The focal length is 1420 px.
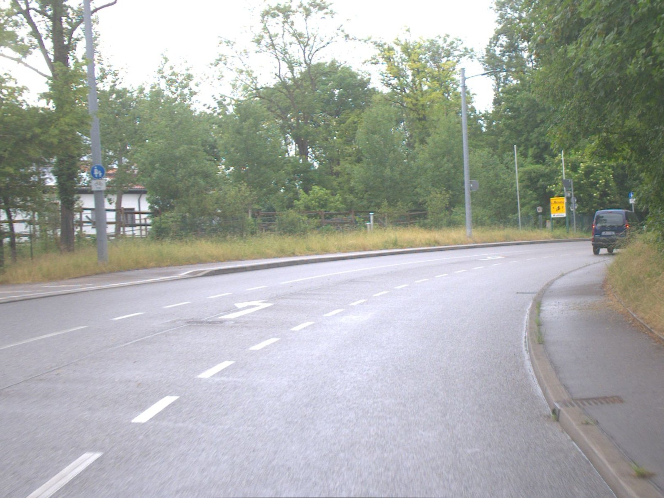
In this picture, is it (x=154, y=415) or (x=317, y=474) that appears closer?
(x=317, y=474)

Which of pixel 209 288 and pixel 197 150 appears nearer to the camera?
pixel 209 288

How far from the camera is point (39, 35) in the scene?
1676 inches

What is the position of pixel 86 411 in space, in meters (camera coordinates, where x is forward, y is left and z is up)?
(11.02, 1.91, -1.26)

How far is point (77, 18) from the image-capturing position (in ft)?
146

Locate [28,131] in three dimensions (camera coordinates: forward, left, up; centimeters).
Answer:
(3595, 768, 295)

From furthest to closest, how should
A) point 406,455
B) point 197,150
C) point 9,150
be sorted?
point 197,150 → point 9,150 → point 406,455

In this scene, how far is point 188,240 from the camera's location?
51.5m

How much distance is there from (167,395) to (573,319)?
899 cm

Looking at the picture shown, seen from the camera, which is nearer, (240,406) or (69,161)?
(240,406)

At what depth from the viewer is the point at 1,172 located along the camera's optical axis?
35.9m

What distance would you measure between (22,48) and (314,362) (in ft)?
79.2

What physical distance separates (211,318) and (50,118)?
16.9m

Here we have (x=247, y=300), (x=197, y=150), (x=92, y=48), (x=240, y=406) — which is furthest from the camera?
(x=197, y=150)

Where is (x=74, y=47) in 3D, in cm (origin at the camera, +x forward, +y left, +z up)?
(4416, 803, 622)

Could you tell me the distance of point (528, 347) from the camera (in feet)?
56.5

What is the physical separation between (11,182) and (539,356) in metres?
23.7

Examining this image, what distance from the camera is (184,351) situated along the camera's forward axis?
52.6 ft

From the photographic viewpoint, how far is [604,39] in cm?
1811

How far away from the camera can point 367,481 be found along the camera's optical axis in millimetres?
8276

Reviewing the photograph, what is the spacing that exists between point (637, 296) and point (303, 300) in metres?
6.38

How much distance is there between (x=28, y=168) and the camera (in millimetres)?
35888

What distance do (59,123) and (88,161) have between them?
7.79 metres
